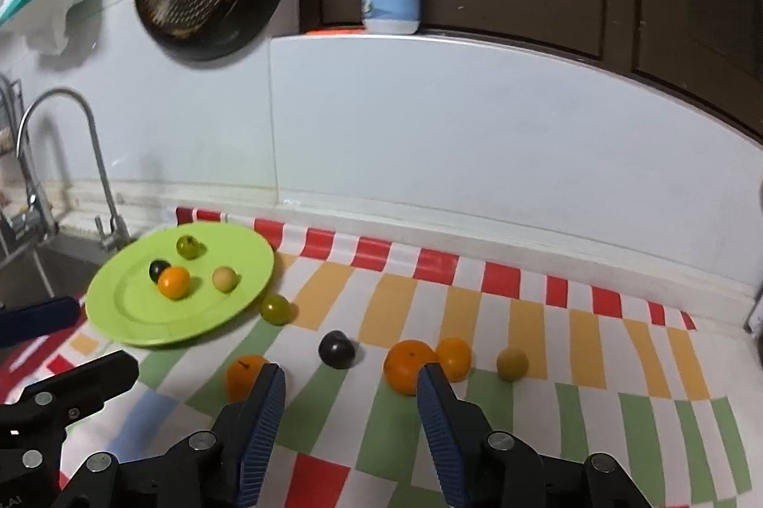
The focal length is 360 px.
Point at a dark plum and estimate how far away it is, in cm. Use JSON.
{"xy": [337, 350], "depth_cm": 27.8}
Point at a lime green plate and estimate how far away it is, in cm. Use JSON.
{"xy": [134, 306], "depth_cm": 33.7}
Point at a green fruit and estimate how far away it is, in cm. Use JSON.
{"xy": [276, 310], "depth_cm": 31.9}
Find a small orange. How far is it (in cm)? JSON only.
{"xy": [173, 282], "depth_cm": 33.9}
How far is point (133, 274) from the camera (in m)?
0.380
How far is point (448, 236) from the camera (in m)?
0.390
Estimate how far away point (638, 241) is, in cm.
32.6
